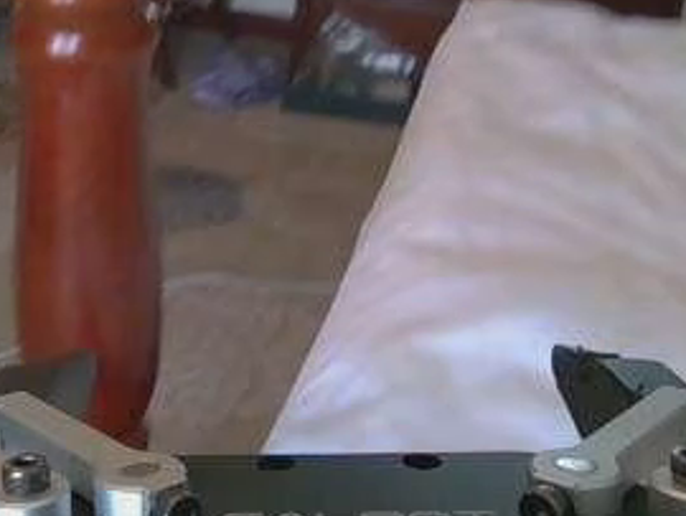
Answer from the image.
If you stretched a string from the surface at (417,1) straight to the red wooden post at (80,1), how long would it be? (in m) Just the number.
2.65
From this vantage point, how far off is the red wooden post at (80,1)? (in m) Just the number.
0.55
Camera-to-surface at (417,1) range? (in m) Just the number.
3.08
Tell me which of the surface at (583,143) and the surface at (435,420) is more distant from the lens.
surface at (583,143)
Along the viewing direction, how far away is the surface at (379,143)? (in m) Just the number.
2.79
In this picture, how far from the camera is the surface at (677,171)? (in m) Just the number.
1.02
